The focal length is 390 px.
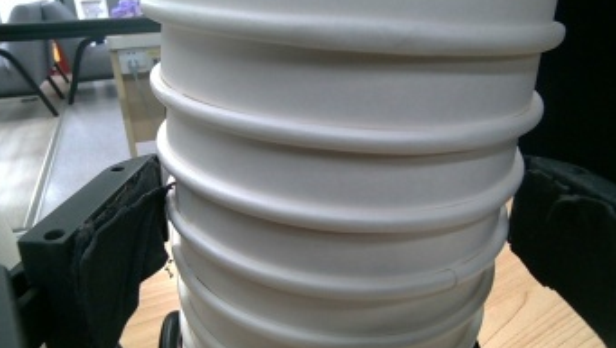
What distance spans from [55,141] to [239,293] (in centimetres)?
279.9

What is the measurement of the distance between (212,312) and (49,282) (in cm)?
2.8

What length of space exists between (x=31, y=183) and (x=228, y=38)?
2.28 meters

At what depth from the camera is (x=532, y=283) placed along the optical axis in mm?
332

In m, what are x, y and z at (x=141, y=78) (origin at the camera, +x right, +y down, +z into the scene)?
(-0.595, -0.343, 1.381)

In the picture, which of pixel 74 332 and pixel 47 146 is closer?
pixel 74 332

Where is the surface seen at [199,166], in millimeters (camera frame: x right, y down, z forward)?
(-17, -1, 63)

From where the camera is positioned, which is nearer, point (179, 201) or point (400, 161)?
point (400, 161)

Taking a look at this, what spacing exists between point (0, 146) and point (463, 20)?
2.94 meters

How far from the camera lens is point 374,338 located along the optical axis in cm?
6.5

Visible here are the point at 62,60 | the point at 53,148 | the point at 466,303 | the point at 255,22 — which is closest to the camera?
the point at 255,22

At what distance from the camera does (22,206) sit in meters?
1.69

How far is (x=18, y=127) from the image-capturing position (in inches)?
102.46

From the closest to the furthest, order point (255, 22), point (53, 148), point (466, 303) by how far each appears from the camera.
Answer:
point (255, 22)
point (466, 303)
point (53, 148)

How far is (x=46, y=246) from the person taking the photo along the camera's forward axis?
0.198ft

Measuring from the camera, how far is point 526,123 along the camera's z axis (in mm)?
61

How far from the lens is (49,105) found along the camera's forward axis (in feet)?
9.19

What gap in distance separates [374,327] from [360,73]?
0.136 ft

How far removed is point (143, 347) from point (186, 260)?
24.5cm

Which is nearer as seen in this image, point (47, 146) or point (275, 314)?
point (275, 314)

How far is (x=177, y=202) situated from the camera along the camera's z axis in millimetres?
77

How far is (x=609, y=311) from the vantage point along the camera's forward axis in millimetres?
75

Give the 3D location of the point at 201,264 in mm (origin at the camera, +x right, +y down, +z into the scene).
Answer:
(-20, 17, 72)
